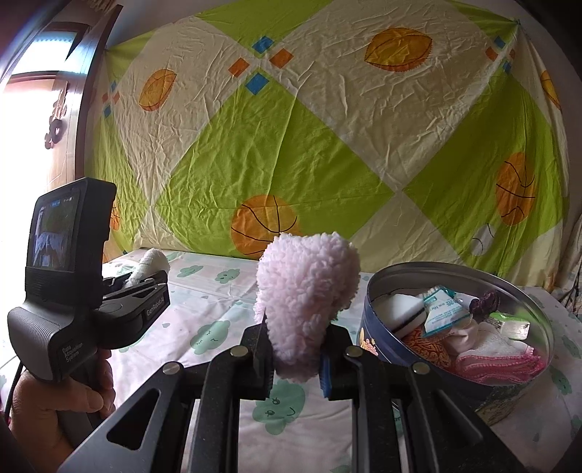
What's the range from the camera to point (135, 160)?

18.1 inches

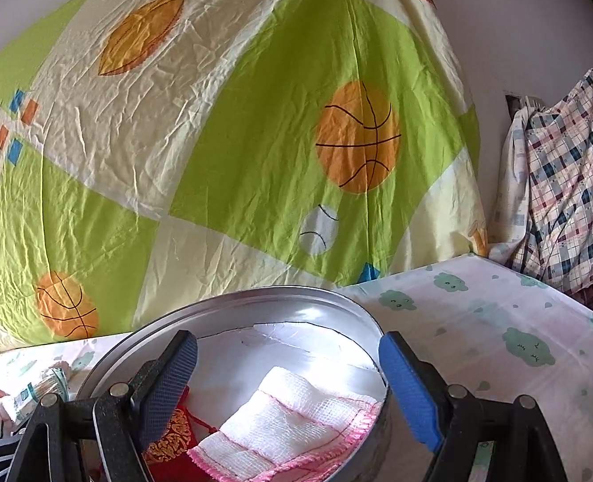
What's the range from the camera to point (85, 176)?

11.7 inches

